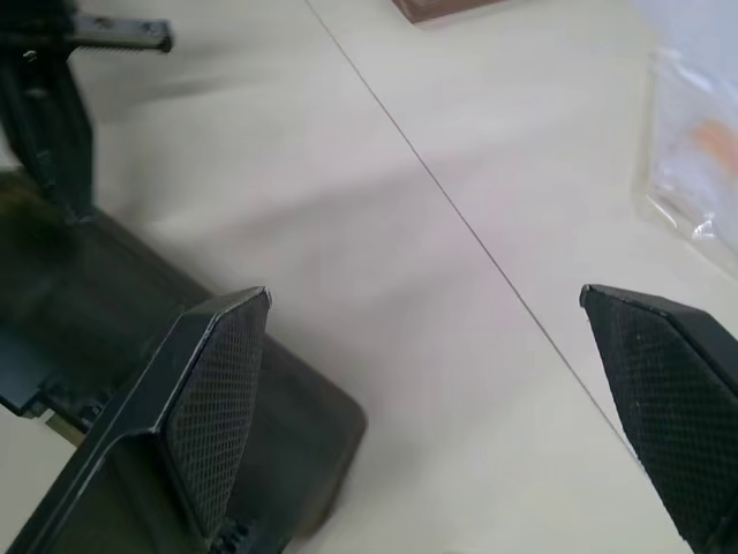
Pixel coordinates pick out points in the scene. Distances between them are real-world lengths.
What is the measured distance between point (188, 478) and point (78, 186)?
172mm

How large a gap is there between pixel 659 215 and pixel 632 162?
0.193ft

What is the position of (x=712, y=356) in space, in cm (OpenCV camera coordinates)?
(5.0, 1.2, 6.5)

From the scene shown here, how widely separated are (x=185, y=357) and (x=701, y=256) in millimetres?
470

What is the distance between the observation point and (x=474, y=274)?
1.063ft

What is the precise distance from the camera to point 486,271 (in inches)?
12.91

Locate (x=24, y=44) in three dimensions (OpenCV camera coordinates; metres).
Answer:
(-0.136, -0.093, 0.181)

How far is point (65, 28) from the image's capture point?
0.193 metres

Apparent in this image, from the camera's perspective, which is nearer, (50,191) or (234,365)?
(234,365)

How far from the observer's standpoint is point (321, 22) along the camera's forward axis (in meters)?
0.404

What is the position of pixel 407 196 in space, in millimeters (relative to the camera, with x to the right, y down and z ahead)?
(33, -59, 338)

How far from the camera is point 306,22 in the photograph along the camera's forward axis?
1.303 feet

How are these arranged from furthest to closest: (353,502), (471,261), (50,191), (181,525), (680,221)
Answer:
1. (680,221)
2. (471,261)
3. (353,502)
4. (50,191)
5. (181,525)

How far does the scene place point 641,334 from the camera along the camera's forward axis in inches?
3.14

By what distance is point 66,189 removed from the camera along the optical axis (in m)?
0.183

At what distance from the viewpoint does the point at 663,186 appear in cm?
42.0

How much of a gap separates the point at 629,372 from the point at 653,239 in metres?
0.372

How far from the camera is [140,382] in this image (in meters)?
0.063

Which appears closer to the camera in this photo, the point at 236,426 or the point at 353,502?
the point at 236,426

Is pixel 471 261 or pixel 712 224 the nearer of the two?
pixel 471 261

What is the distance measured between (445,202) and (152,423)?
1.026 ft

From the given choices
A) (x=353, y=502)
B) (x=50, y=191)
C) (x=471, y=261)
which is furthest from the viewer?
(x=471, y=261)

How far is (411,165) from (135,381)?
315 millimetres
